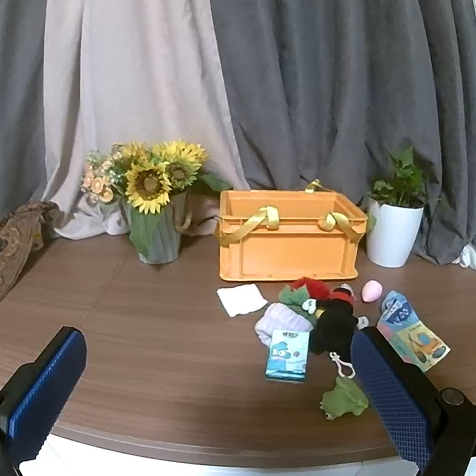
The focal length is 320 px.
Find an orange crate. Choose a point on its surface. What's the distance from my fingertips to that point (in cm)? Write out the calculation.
Where the fingertips would meet: at (218, 320), depth ≈ 13.1 cm
Orange crate: at (273, 234), depth ≈ 59.9 cm
Forward = object depth - fingertip depth = 59.9 - 13.1 = 46.8 cm
Right of the fingertips ≈ 10.3 cm
Down from the fingertips ≈ -4.0 cm
Distance = √(forward² + right² + down²) = √(46.8² + 10.3² + (-4.0)²) = 48.1 cm
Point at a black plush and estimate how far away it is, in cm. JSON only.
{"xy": [333, 329], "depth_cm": 43.3}
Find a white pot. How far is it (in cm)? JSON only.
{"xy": [395, 229], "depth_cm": 63.6}
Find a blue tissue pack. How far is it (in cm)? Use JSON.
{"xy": [290, 345], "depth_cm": 40.5}
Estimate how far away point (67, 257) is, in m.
0.746
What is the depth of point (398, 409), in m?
0.070
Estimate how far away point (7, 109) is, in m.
0.696
